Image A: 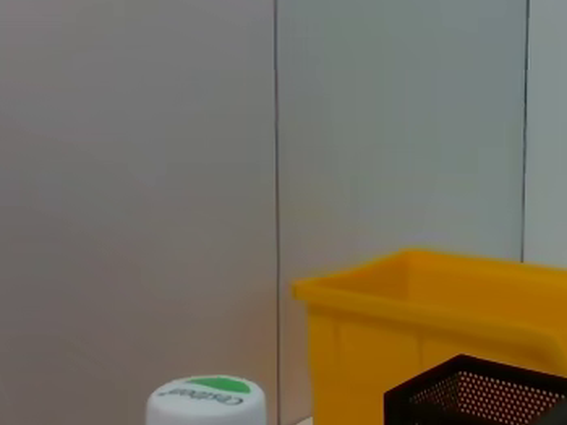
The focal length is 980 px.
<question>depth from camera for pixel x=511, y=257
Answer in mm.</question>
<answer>Estimated at 999 millimetres.</answer>
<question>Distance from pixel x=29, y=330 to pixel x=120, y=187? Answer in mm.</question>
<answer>My estimate is 90 millimetres.</answer>
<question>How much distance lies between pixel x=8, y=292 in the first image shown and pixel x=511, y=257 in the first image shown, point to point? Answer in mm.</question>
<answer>~614 millimetres</answer>
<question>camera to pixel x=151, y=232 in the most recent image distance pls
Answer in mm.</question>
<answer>The camera is 579 millimetres from pixel x=151, y=232 in the most recent image.</answer>
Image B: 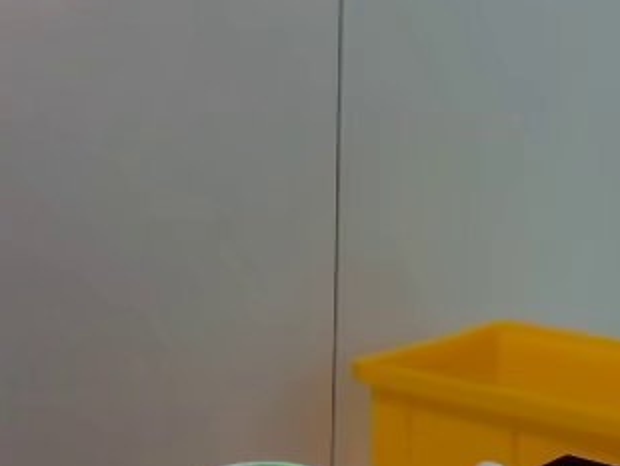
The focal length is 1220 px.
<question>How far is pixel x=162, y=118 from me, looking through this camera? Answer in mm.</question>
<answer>Maybe 547 millimetres.</answer>
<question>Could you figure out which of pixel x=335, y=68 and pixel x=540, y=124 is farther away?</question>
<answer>Pixel x=540, y=124 is farther.</answer>
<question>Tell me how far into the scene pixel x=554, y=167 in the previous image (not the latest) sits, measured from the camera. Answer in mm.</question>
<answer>I'd say 985 millimetres.</answer>
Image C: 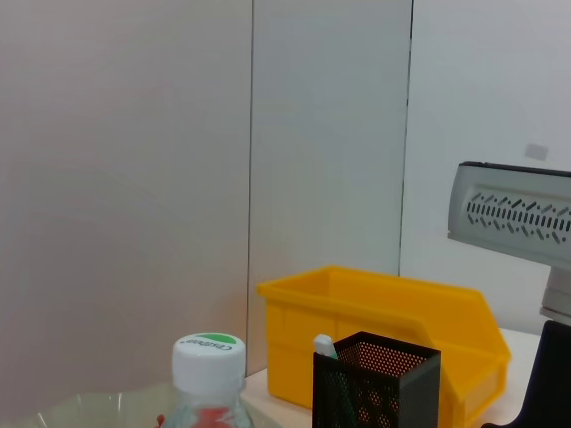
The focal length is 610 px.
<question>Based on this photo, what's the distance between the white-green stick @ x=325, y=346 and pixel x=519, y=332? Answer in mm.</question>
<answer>Just about 547 millimetres.</answer>
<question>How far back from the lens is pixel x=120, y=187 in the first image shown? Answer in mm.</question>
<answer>I'd estimate 556 millimetres.</answer>
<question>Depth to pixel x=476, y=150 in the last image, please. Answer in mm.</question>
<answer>Pixel x=476, y=150 in the last image sits about 938 millimetres away.</answer>
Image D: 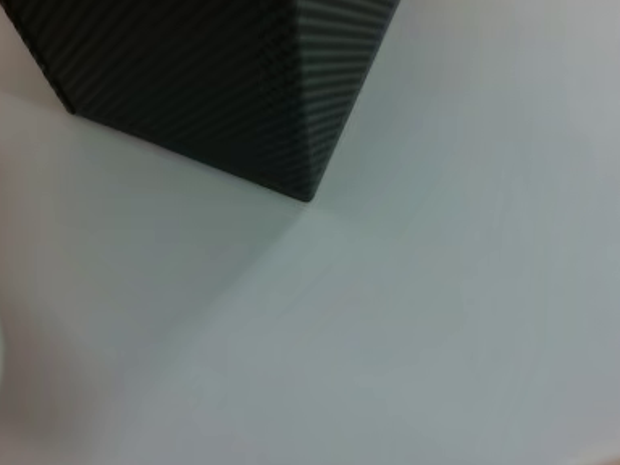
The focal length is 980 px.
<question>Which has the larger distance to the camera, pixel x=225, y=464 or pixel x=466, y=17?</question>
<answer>Pixel x=466, y=17, it's more distant.</answer>
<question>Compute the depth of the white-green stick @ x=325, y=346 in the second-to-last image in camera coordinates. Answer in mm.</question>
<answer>About 443 millimetres from the camera.</answer>
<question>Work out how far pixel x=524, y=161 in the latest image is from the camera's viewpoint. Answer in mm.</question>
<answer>Maybe 249 millimetres.</answer>
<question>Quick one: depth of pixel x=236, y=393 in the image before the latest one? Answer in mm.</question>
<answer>I'd estimate 256 millimetres.</answer>
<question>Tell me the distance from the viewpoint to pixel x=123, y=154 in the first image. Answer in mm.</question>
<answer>555 millimetres.</answer>
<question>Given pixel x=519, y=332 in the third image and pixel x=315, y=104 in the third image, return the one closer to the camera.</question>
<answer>Pixel x=315, y=104 in the third image is nearer.</answer>
